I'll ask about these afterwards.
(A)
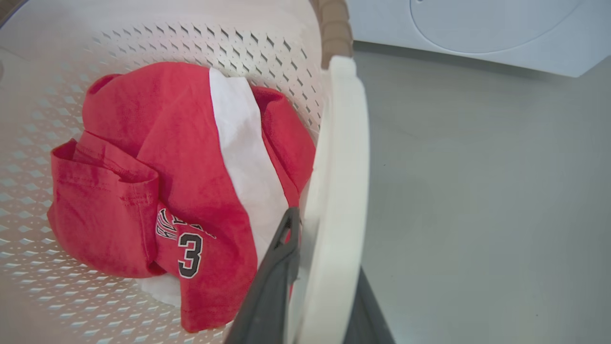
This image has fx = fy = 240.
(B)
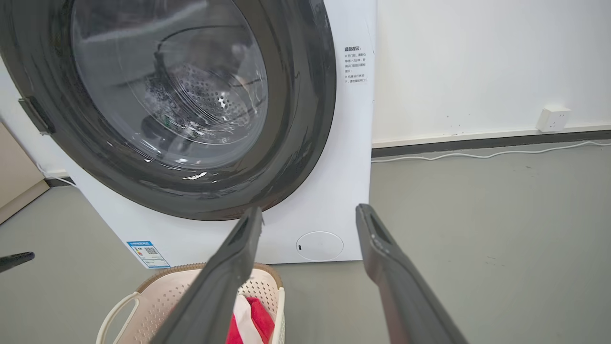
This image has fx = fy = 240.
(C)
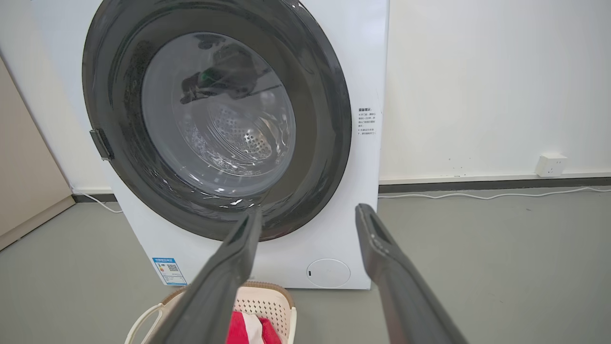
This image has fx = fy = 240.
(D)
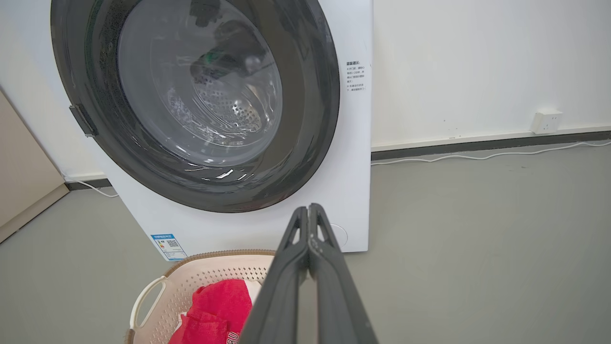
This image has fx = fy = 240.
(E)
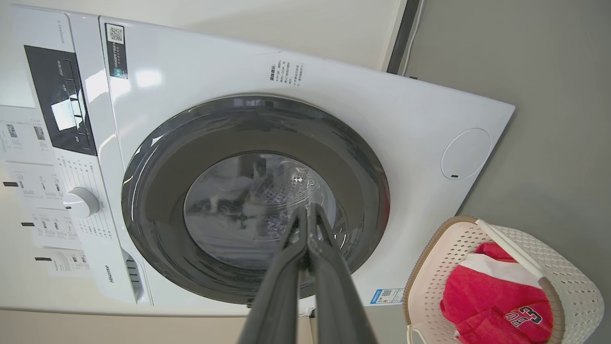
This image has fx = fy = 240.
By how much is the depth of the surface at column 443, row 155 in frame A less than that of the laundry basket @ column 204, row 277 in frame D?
35.5 cm.
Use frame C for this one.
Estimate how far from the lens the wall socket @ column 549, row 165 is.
97.7 cm.
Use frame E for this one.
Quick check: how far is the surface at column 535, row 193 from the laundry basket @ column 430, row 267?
24.2 cm.
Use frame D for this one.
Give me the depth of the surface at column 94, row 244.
89.7 cm.
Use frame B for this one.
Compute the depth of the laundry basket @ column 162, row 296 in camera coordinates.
48.4 cm.
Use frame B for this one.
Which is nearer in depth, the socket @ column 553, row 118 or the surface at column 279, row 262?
The surface at column 279, row 262.
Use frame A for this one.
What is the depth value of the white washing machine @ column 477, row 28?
20.4 cm.
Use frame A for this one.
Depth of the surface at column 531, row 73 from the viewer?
20.9 cm.
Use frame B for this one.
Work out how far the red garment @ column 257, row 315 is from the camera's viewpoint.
48.1 cm.
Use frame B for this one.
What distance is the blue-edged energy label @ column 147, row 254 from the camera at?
61.3 cm.
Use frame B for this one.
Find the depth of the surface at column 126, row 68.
37.2 cm.
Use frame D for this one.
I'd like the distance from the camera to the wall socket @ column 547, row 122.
96.4 cm.
